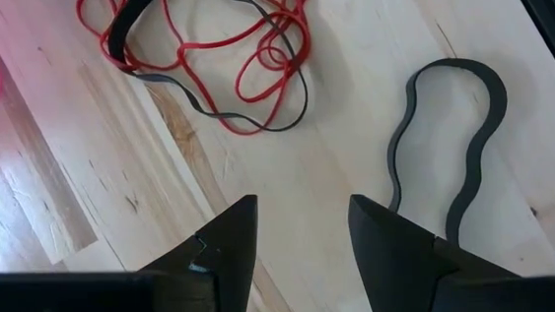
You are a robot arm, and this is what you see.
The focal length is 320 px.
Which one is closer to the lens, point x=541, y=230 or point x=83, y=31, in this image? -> Point x=541, y=230 is closer to the camera.
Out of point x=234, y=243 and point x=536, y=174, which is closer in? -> Point x=234, y=243 is closer.
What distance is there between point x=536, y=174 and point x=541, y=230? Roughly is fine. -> About 3 centimeters.
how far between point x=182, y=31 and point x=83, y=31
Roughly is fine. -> roughly 7 centimeters
